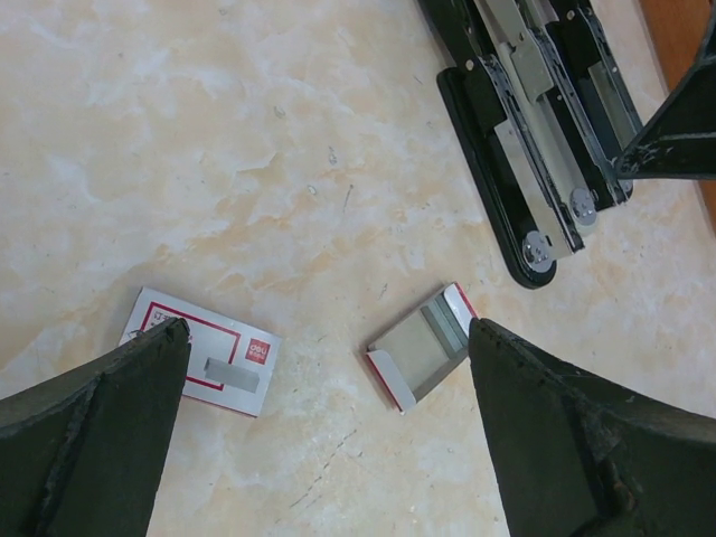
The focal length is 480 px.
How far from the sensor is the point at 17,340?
0.611 ft

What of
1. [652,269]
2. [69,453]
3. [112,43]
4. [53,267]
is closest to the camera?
[69,453]

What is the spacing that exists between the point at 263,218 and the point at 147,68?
0.094 meters

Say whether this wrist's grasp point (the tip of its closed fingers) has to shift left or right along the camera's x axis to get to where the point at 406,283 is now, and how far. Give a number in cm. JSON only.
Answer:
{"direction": "right", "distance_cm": 3.7}

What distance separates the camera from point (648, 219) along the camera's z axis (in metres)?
0.414

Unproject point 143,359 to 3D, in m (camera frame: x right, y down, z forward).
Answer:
(-0.050, 0.021, 0.109)

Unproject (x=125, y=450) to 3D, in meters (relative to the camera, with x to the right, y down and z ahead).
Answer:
(-0.050, 0.039, 0.100)

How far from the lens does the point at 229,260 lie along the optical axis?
0.236 meters

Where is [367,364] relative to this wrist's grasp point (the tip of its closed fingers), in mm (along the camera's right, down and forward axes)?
(14, 32, 113)

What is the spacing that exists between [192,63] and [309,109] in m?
0.067

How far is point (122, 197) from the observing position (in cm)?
21.6

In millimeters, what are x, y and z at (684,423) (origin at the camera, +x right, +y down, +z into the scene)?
(49, 23, 75)

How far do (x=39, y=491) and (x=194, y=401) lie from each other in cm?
15.0

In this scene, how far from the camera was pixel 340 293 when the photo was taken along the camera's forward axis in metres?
0.262

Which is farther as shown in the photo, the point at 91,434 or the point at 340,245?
the point at 340,245

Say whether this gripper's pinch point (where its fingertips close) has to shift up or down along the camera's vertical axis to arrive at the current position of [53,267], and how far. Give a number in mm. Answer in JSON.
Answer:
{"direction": "up", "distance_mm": 20}

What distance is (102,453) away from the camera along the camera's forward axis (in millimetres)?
90

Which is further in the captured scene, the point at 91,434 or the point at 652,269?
the point at 652,269

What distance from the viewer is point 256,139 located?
0.255m

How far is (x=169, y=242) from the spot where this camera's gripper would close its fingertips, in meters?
0.113

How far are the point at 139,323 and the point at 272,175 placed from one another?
4.10 inches

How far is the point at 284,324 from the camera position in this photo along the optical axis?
24.3cm

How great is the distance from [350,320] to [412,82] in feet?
0.537

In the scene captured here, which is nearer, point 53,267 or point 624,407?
point 624,407

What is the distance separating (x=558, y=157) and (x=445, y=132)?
0.089 meters

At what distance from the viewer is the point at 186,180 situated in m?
0.232

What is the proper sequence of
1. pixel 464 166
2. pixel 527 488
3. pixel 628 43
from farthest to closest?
pixel 628 43, pixel 464 166, pixel 527 488
